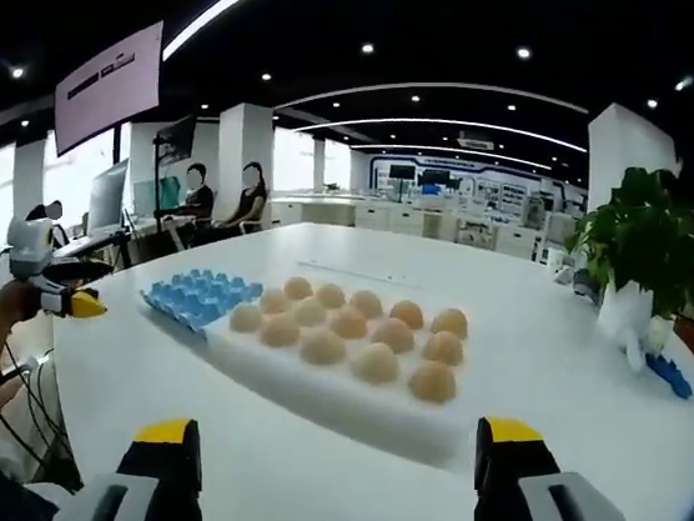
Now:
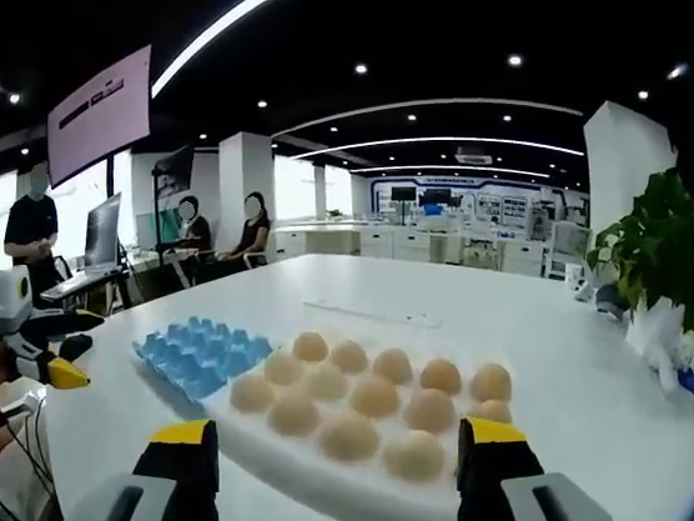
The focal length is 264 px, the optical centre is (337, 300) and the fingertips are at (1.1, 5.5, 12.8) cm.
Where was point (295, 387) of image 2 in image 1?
[283, 315]
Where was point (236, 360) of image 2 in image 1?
[234, 299]
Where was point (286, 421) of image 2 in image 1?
[274, 337]
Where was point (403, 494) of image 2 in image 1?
[366, 394]
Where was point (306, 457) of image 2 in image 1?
[288, 362]
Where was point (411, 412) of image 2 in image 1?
[378, 336]
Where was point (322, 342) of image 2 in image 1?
[308, 285]
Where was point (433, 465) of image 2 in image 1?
[392, 373]
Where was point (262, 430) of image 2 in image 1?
[254, 344]
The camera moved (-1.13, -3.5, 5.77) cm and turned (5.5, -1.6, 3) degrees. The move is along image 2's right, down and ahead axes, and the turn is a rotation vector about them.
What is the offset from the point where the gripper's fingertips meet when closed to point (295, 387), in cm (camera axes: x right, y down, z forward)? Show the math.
Same point in image 1: (283, 315)
Lens distortion: too large to triangulate
Estimated depth ≈ 24.9 cm
Right of the camera ≈ -4.2 cm
Down from the camera ≈ 8.7 cm
Offset = (right, down, depth) − fingertips = (-4.2, 8.7, 24.9) − (1.1, 5.5, 12.8) = (-5.3, 3.2, 12.1) cm
Is that point where the fingertips would close? no
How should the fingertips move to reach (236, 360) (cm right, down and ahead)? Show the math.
Same point in image 1: (234, 299)
Lens distortion: too large to triangulate
Estimated depth ≈ 31.0 cm
Right of the camera ≈ -12.8 cm
Down from the camera ≈ 7.6 cm
Offset = (right, down, depth) − fingertips = (-12.8, 7.6, 31.0) − (1.1, 5.5, 12.8) = (-13.9, 2.1, 18.2) cm
Is that point where the fingertips would close? no
